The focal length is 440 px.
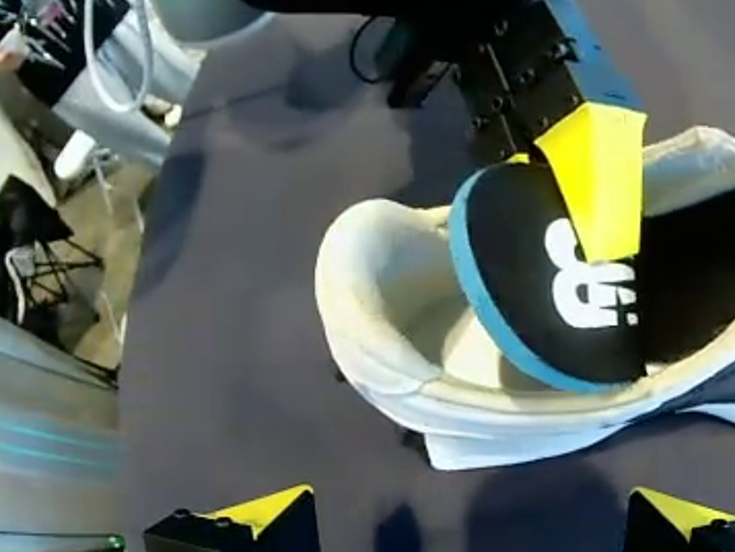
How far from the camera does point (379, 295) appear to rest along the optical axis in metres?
0.109

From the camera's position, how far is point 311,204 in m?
0.278

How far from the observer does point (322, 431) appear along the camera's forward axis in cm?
21.1

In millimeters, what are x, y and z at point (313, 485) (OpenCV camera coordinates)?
(-31, 103, 201)

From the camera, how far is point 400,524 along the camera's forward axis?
0.177 metres

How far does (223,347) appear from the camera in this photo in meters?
0.259

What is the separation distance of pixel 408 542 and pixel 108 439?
54.3cm

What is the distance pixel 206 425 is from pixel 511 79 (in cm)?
23.9

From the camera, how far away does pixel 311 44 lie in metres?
0.381

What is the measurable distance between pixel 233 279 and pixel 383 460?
0.506 feet

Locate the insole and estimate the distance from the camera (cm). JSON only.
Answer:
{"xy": [567, 272], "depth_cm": 9.5}

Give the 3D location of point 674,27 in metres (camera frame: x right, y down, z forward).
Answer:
(0.227, -0.218, 0.246)

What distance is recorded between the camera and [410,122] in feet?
0.917

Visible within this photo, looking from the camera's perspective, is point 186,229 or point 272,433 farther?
point 186,229

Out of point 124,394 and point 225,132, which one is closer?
point 124,394

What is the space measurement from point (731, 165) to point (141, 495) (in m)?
0.356

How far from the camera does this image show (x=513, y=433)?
0.372 ft

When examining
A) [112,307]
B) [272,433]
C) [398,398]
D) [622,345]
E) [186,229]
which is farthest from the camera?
[112,307]
